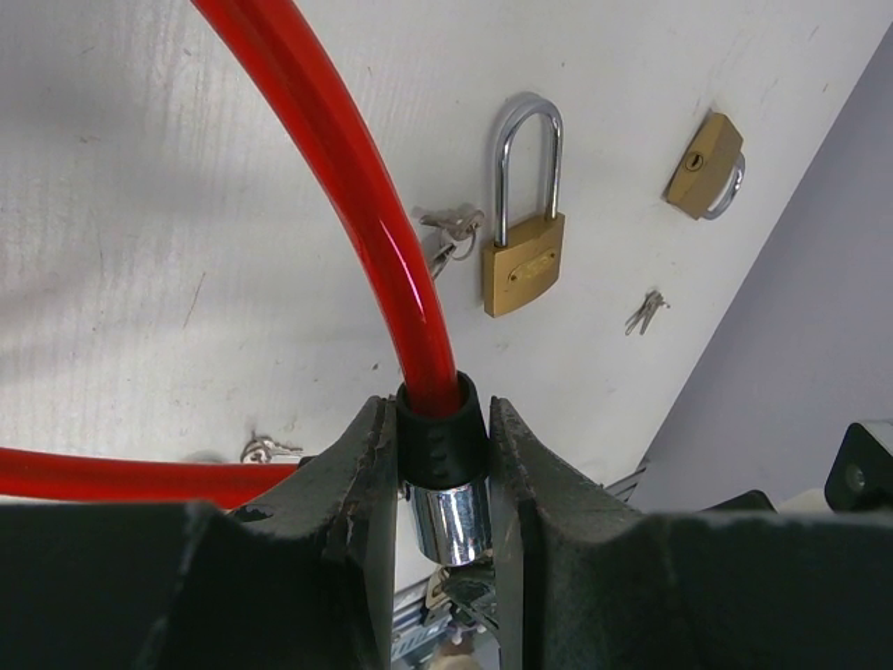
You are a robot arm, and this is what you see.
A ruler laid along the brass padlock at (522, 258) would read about 11 cm.
